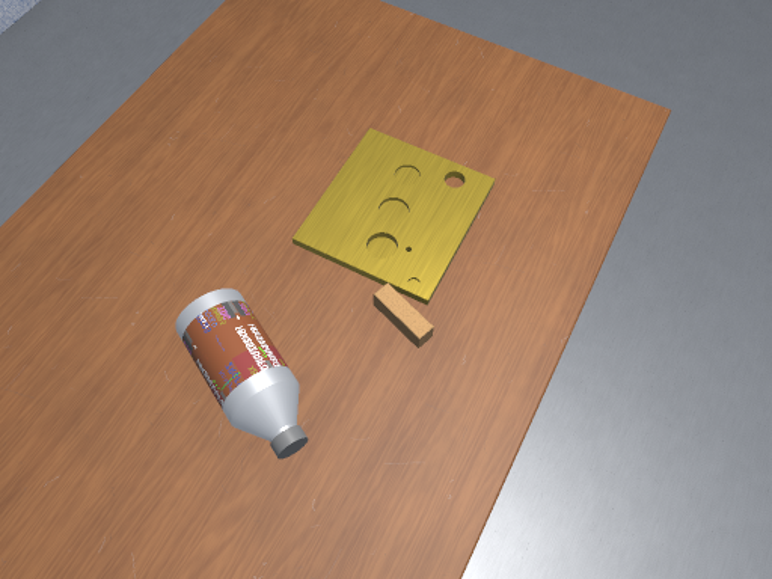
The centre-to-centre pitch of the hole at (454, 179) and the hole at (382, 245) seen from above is 11.8 cm.
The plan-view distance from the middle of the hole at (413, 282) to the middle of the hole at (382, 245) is 5.5 cm.
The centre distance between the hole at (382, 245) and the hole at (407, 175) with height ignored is 9.7 cm.
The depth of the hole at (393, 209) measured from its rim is 0.5 cm.
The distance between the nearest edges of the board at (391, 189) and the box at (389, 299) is 0.7 cm.
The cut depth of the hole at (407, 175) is 0.4 cm.
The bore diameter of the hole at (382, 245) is 3.3 cm.
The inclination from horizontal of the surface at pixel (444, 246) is 0°.
